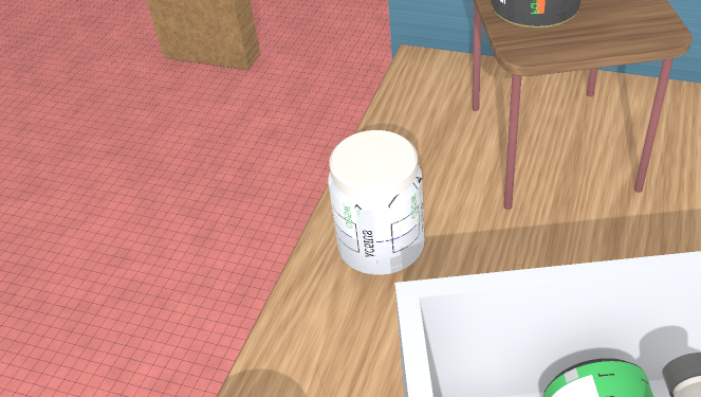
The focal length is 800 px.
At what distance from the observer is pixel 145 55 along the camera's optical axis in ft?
7.636

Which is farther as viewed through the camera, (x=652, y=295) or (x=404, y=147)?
(x=404, y=147)

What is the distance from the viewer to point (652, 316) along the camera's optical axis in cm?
48.3

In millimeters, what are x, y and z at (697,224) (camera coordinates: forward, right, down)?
(634, 281, 21)

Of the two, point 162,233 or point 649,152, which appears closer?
point 649,152

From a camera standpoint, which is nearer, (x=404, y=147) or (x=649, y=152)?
(x=404, y=147)

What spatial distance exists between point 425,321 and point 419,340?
38 millimetres

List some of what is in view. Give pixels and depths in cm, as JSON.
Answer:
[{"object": "jar", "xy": [376, 201], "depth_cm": 57.0}]

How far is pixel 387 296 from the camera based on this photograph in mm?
612

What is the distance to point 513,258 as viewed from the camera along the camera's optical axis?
2.057 feet

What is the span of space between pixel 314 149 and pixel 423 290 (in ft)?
4.984

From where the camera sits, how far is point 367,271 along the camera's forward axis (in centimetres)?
62.1

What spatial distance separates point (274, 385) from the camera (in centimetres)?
56.5

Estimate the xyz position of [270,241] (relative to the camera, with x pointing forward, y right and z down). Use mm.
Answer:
(1757, -176, 95)

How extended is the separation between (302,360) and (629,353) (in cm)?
22.7

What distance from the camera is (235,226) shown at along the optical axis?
1802 millimetres

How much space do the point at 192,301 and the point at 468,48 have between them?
1.014 m

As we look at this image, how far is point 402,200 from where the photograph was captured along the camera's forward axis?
573mm
